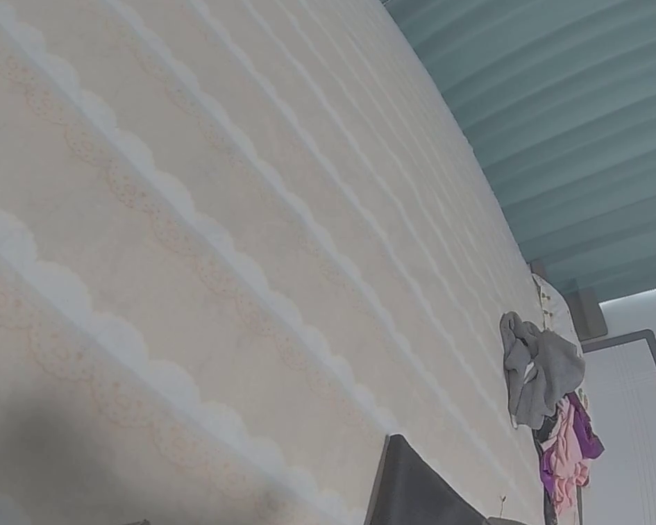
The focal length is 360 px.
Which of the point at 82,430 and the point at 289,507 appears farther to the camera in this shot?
the point at 289,507

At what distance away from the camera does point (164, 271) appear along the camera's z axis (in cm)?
15.3

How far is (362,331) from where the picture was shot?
0.253 metres

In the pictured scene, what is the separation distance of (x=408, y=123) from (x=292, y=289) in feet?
1.541

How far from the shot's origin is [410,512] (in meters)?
0.201

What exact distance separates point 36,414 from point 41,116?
4.94 inches

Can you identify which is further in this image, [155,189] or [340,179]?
[340,179]

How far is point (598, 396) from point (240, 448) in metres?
1.603

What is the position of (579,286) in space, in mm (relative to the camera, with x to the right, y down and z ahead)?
(1298, 62, 1655)

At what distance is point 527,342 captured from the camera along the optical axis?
0.603 m

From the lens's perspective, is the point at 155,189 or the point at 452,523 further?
the point at 452,523

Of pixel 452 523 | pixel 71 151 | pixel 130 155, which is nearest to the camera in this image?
pixel 71 151

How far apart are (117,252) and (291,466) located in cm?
12.9

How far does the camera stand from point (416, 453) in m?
0.234

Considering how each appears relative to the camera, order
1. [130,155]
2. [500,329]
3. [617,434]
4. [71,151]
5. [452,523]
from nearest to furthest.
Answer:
[71,151] < [130,155] < [452,523] < [500,329] < [617,434]

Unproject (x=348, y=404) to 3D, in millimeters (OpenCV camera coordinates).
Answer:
(13, 87, 212)

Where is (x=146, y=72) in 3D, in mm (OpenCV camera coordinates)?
(-101, -114, 190)

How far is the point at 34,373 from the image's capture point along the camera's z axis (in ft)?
0.311

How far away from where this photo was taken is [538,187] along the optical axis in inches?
58.44

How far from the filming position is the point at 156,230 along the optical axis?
6.23 inches

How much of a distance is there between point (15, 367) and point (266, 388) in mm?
111

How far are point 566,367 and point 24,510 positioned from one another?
2.284ft

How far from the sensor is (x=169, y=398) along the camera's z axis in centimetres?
12.9
